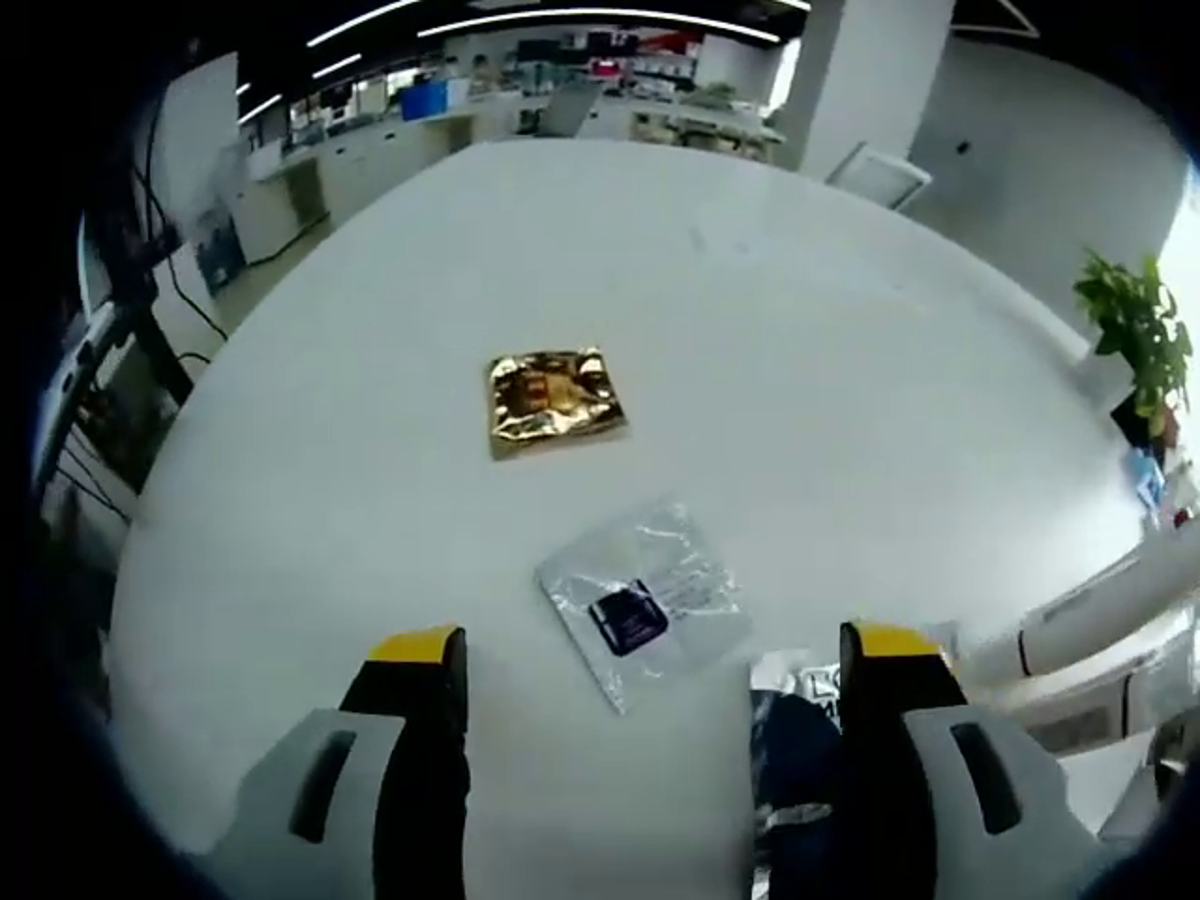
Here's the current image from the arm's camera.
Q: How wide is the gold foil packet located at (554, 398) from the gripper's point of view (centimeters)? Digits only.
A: 6.2
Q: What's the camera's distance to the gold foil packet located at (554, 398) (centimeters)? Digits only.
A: 18.9
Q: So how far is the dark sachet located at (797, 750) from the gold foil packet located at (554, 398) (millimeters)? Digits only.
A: 186
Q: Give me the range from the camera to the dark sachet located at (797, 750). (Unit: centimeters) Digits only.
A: 10.6
